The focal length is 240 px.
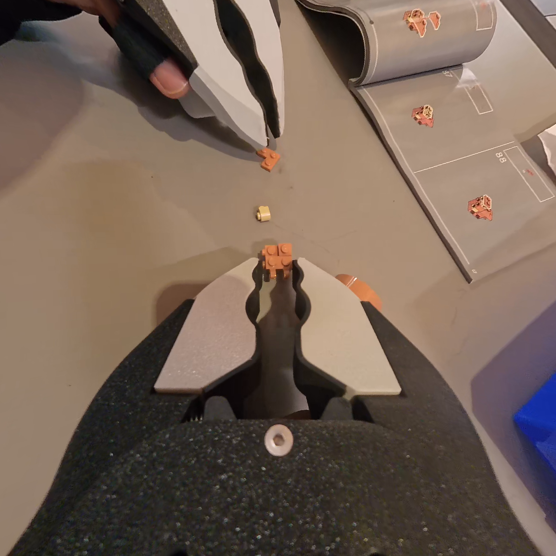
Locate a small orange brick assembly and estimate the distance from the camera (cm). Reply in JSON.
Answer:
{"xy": [277, 255], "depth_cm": 14.5}

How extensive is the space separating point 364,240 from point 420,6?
0.196 meters

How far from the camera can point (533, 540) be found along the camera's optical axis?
13.1cm

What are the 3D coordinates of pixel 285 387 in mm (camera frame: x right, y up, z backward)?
(4, -64, -138)

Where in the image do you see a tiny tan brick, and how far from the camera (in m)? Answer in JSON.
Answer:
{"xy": [263, 214], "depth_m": 0.158}

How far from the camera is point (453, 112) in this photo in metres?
0.212

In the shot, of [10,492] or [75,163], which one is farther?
[75,163]

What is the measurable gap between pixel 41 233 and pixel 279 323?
0.512 feet

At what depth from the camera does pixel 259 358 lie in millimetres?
74

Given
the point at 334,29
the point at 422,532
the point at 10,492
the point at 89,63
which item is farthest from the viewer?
the point at 334,29

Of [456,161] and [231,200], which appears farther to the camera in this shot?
[456,161]

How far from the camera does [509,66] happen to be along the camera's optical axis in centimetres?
24.7

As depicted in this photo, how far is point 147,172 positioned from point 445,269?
22.5 centimetres

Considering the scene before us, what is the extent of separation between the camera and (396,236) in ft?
0.574

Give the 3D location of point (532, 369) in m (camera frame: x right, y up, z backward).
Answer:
(0.173, -0.063, -0.159)

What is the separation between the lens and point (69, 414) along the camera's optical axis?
12.1 centimetres

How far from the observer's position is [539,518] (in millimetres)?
135

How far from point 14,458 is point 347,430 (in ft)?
0.542

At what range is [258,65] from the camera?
5.53 inches
